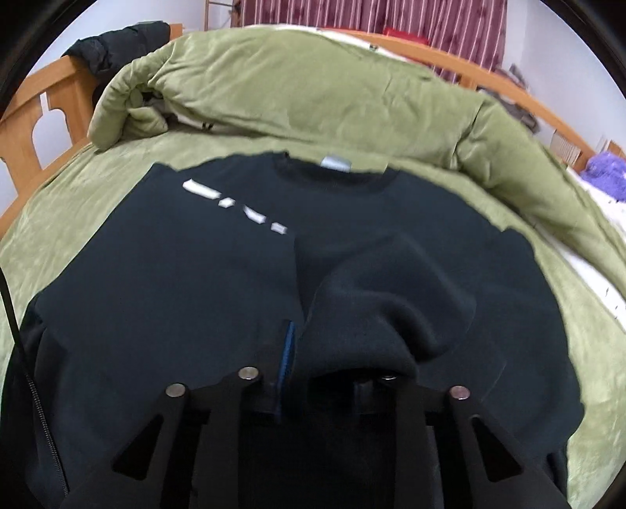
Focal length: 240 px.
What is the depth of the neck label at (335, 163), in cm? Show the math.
Physical size ≈ 3.9 cm
Edges: (321, 160), (351, 167)
Size in pixels = √((351 - 321)² + (167 - 160)²) = 31 px
Depth = focal length × physical size / size in pixels = 240 × 3.9 / 31 = 30.2 cm
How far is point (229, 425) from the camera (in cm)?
5.4
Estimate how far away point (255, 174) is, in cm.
27.6
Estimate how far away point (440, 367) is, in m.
0.141
